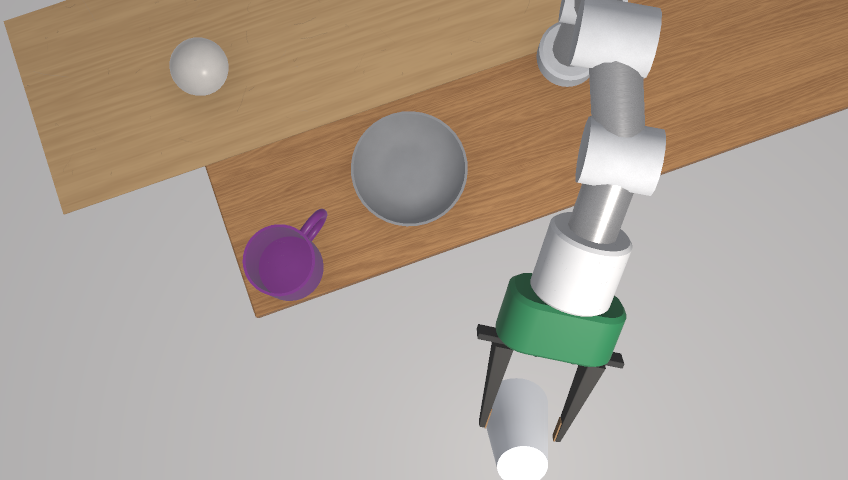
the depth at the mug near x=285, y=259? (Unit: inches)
44.2 in
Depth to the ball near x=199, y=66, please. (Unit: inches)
42.8 in
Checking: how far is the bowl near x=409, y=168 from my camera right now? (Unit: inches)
44.7 in
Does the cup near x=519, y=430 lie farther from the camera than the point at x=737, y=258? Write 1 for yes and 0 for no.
0
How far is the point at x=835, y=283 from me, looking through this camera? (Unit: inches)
68.0 in
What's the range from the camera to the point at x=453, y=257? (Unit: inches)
68.3 in
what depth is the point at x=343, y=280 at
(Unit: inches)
44.3 in
